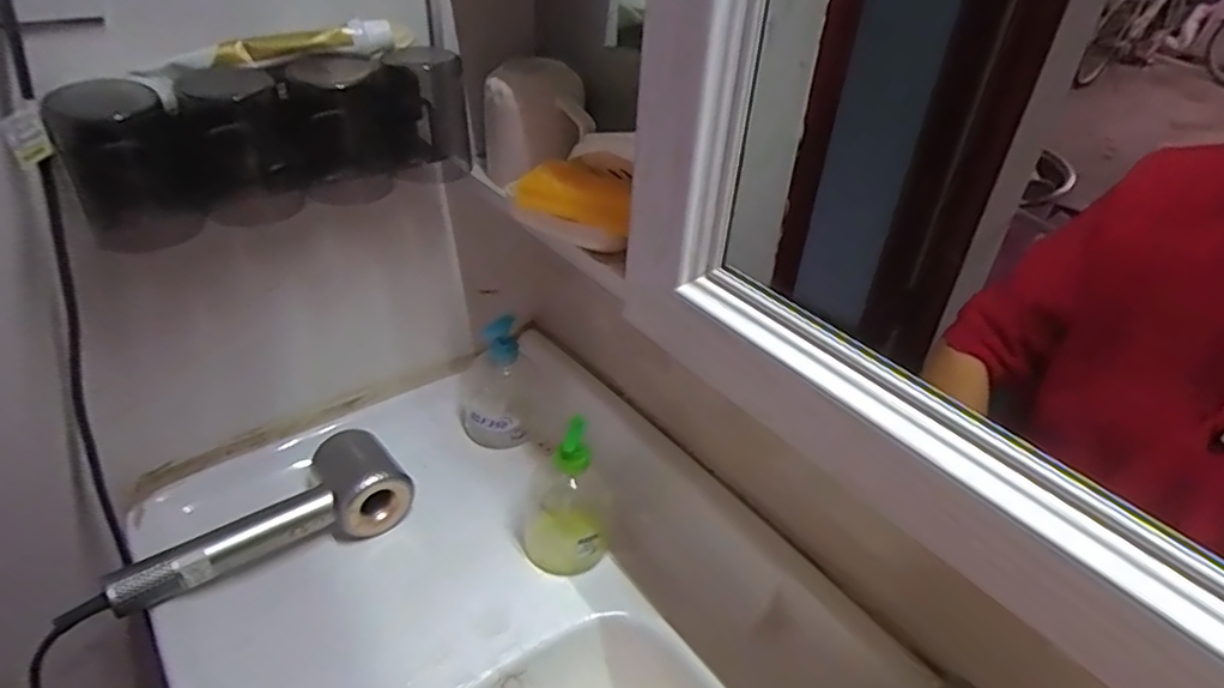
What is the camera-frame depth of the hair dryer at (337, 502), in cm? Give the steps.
Edges: (121, 617), (387, 450)
Actual size across the line of sight ~ 29.9 cm
Size in the image = sqrt((387 - 121)**2 + (617 - 450)**2) = 314 px
Focal length ~ 680 px
Depth = focal length * actual size / size in the image = 680 * 29.9 / 314 = 64.8 cm
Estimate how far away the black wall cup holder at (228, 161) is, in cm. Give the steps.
Edges: (65, 169), (466, 123)
Actual size across the line of sight ~ 32.0 cm
Size in the image = sqrt((466 - 65)**2 + (169 - 123)**2) = 404 px
Depth = focal length * actual size / size in the image = 680 * 32.0 / 404 = 53.9 cm
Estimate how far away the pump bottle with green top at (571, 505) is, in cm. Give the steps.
Edges: (576, 414), (563, 576)
Actual size across the line of sight ~ 15.3 cm
Size in the image = sqrt((576 - 563)**2 + (576 - 414)**2) = 163 px
Depth = focal length * actual size / size in the image = 680 * 15.3 / 163 = 63.8 cm
